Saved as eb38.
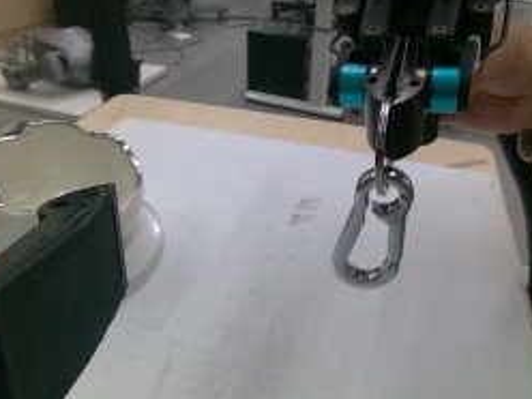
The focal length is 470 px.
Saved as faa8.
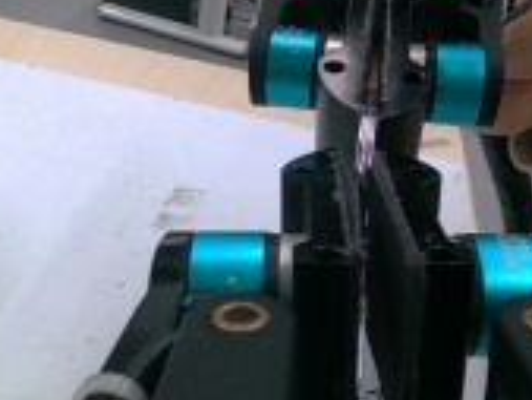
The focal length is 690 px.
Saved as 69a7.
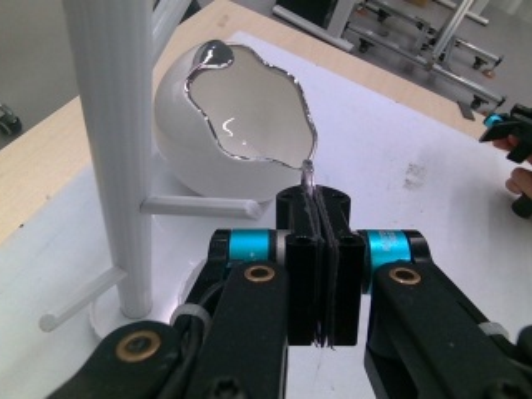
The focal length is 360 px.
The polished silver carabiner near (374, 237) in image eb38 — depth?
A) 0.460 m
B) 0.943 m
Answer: A) 0.460 m
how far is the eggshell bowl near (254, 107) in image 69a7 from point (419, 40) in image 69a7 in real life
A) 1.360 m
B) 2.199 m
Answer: B) 2.199 m
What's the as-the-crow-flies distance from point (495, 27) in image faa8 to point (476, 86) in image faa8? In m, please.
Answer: 0.017 m.
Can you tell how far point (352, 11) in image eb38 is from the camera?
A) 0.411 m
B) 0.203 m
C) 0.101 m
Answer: B) 0.203 m
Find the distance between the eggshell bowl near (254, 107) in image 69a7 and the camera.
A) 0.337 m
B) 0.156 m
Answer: A) 0.337 m
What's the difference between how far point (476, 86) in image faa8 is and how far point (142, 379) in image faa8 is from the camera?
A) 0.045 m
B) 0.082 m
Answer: B) 0.082 m
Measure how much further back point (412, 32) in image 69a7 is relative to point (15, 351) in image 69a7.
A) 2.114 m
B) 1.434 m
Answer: A) 2.114 m
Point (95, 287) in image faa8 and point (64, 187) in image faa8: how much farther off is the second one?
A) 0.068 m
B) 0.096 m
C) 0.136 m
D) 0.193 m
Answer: A) 0.068 m
